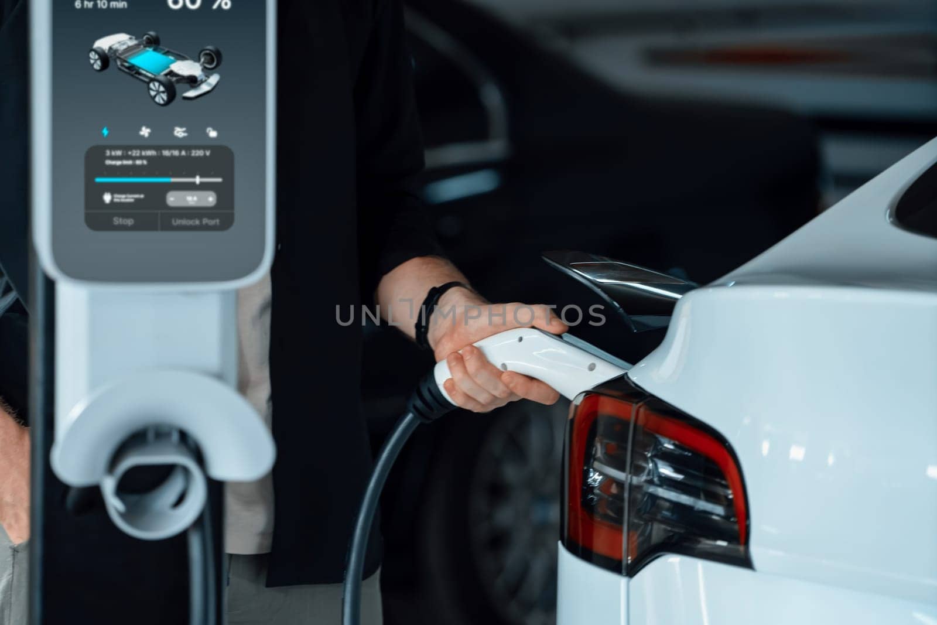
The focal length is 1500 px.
depth from camera for the black wristband at [429, 311]
a. 79.9 centimetres
b. 172.1 centimetres
c. 370.4 centimetres

b.

depth from camera for the white charging connector handle at [541, 362]
a. 146.6 centimetres
b. 75.3 centimetres

a.

depth from camera for the point at [226, 261]
a. 156.2 centimetres
b. 108.7 centimetres
c. 224.3 centimetres

b.

depth from camera for the point at [183, 431]
a. 110.1 centimetres
b. 56.4 centimetres

a.

